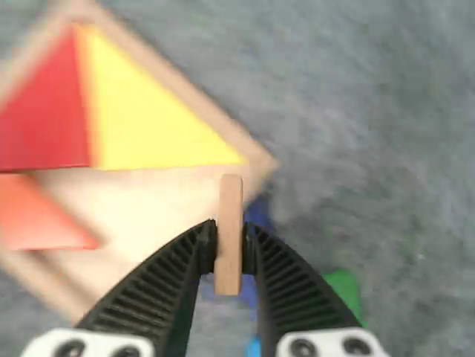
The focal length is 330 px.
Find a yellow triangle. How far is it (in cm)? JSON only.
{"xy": [148, 112], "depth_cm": 16.0}
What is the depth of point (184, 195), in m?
0.17
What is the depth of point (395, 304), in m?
0.18
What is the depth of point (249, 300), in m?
0.17
